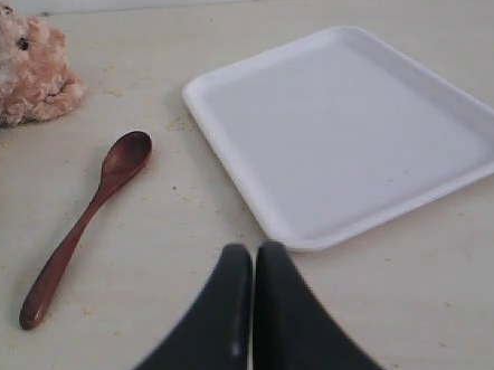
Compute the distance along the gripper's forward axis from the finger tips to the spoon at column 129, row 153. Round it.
Along the tool axis, the spoon sits beyond the tool tip by 32 cm.
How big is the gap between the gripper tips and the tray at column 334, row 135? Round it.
The distance from the fingertips to the tray is 33 cm.
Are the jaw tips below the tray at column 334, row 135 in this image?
Yes.
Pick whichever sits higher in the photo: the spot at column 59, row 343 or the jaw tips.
In the photo, the jaw tips appear higher than the spot at column 59, row 343.
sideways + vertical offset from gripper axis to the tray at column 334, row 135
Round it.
In the tool frame, pointing the fingers straight at the tray at column 334, row 135 calls for a shift of 7 cm right and 8 cm down.
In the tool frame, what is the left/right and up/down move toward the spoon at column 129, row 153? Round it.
The alignment correction needed for the spoon at column 129, row 153 in the gripper's frame is 10 cm left and 10 cm down.
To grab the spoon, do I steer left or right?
To center on the spoon, the arm must translate left.
